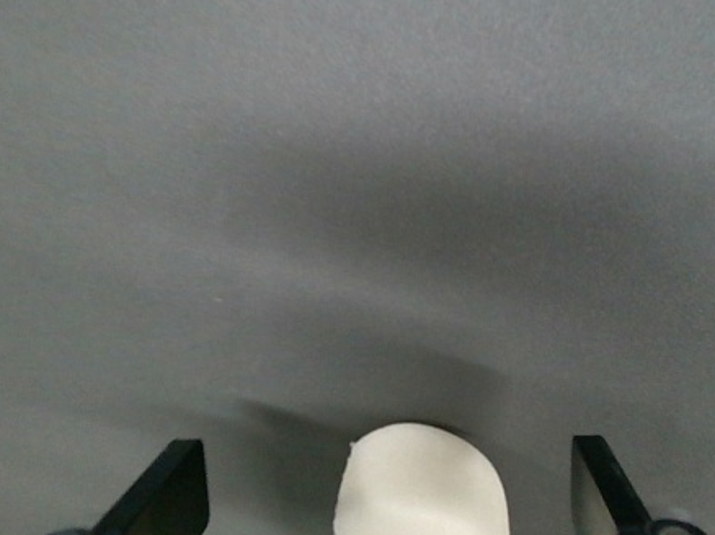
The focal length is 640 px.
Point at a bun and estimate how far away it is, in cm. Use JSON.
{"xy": [425, 526], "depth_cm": 14.3}
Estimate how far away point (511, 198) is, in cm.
15.0
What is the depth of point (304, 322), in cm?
16.4
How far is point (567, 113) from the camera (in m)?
0.143
